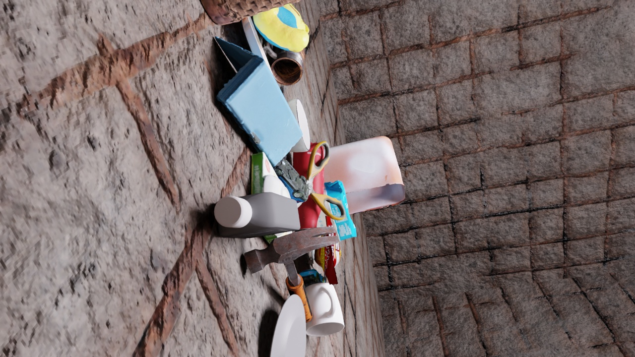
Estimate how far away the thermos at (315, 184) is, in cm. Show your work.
Edges: (311, 142), (311, 228)
True size across the line of sight ≈ 19.7 cm
Size in the image = 228 - 142 = 86 px
Focal length ≈ 460 px
Distance = focal length · true size / size in the image = 460 · 19.7 / 86 = 105.4 cm
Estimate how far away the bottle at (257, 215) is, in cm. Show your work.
Edges: (215, 219), (298, 210)
True size across the line of sight ≈ 10.9 cm
Size in the image = √((298 - 215)² + (219 - 210)²) = 83 px
Distance = focal length · true size / size in the image = 460 · 10.9 / 83 = 60.4 cm
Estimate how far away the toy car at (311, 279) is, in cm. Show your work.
Edges: (303, 282), (326, 277)
True size across the line of sight ≈ 5.0 cm
Size in the image = √((326 - 303)² + (282 - 277)²) = 24 px
Distance = focal length · true size / size in the image = 460 · 5.0 / 24 = 95.8 cm
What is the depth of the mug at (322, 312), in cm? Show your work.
Edges: (324, 282), (324, 335)
True size across the line of sight ≈ 11.0 cm
Size in the image = 335 - 282 = 53 px
Distance = focal length · true size / size in the image = 460 · 11.0 / 53 = 95.5 cm
